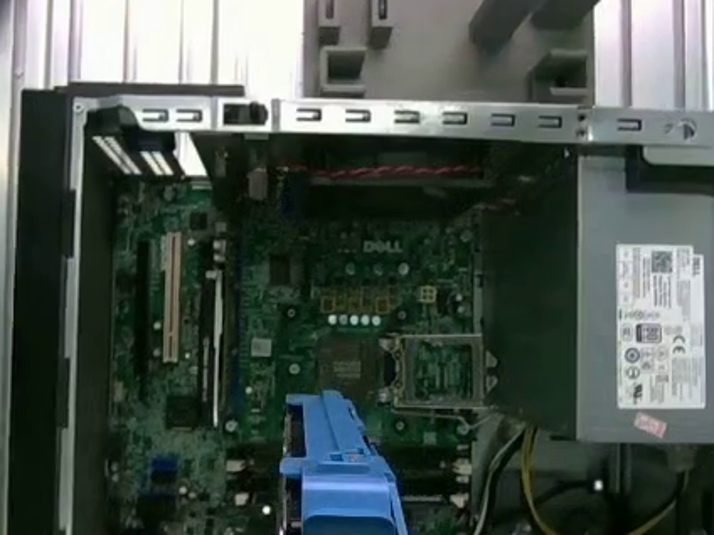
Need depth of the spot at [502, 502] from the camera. 460 millimeters.
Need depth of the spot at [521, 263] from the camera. 405 millimeters.
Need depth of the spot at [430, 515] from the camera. 446 millimeters.
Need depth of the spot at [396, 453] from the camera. 444 millimeters.
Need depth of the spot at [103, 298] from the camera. 390 millimeters.
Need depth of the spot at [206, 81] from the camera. 479 millimeters.
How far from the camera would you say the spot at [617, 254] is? 331 millimeters.
